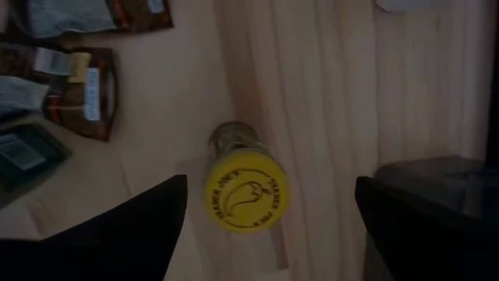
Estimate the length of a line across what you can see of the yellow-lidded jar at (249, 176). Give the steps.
True size ≈ 4.0 cm
Edge pixels: (207, 176), (286, 176)
Size in the image = 286 - 207 = 79 px
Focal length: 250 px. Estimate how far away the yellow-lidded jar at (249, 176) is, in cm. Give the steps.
Distance = focal length × true size / size in the image = 250 × 4.0 / 79 = 12.7 cm
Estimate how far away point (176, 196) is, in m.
0.09
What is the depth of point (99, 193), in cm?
23.7
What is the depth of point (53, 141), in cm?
21.5
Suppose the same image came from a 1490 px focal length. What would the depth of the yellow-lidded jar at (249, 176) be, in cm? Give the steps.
Distance = focal length × true size / size in the image = 1490 × 4.0 / 79 = 75.4 cm
